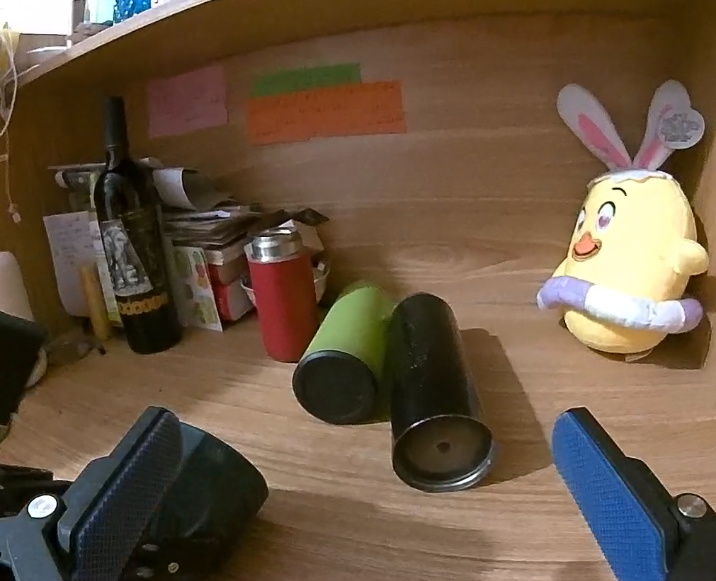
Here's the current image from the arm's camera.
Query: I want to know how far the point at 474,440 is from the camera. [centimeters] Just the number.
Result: 24.8
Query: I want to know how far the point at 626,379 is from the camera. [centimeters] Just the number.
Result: 33.8
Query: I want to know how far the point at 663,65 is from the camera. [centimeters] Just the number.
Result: 35.7
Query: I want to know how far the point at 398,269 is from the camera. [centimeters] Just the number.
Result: 55.8
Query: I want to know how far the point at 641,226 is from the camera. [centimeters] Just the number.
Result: 31.5
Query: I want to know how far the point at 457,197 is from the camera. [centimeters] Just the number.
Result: 50.2
